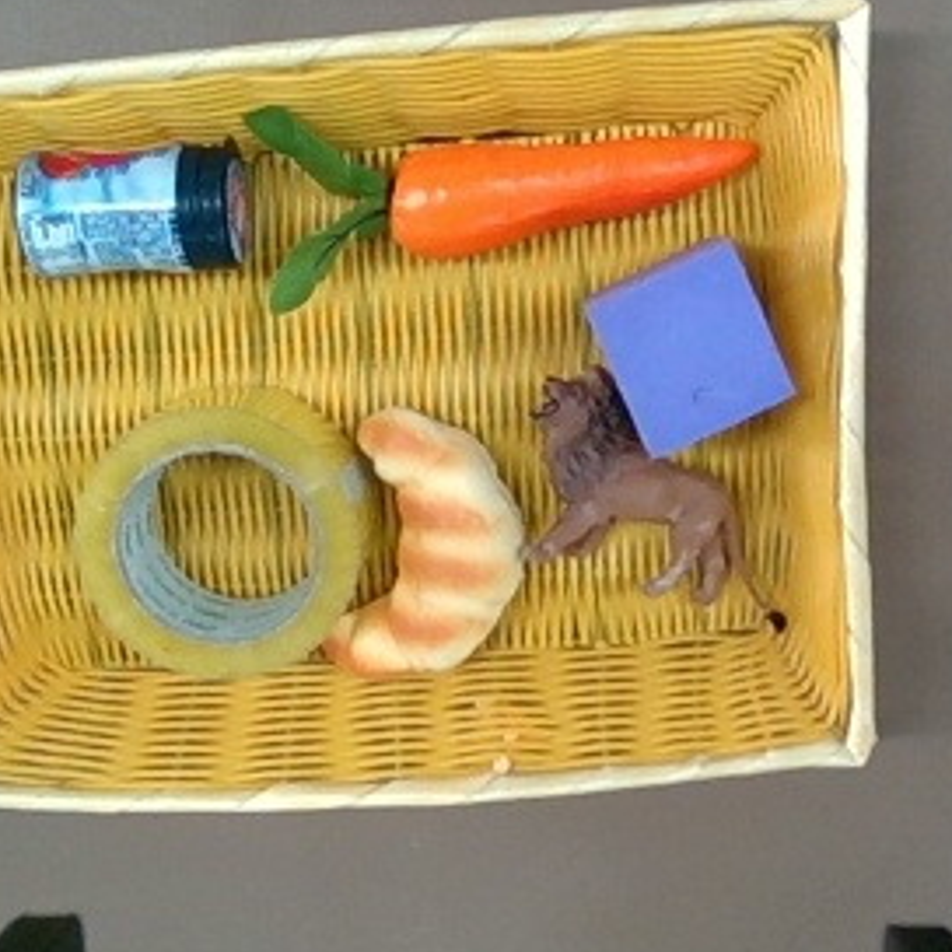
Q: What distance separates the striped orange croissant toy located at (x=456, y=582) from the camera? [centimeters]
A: I'd estimate 54.6 centimeters.
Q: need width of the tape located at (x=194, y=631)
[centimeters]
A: Something like 11.8 centimeters.
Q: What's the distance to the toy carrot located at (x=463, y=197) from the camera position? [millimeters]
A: 514 millimeters from the camera.
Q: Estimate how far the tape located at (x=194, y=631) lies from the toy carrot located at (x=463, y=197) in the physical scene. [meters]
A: Best guess: 0.205 meters.
